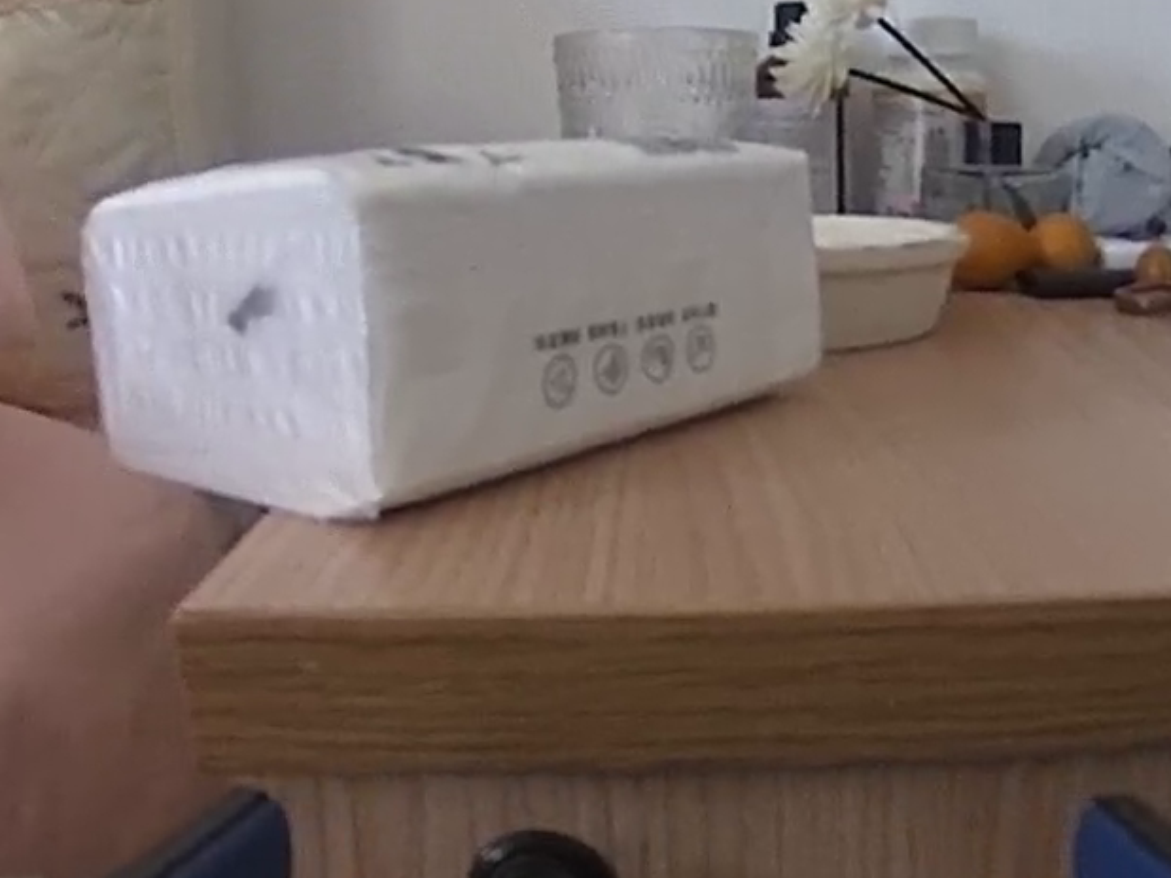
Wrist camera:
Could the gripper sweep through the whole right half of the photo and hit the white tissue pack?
No.
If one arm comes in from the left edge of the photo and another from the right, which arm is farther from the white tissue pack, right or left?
Right.
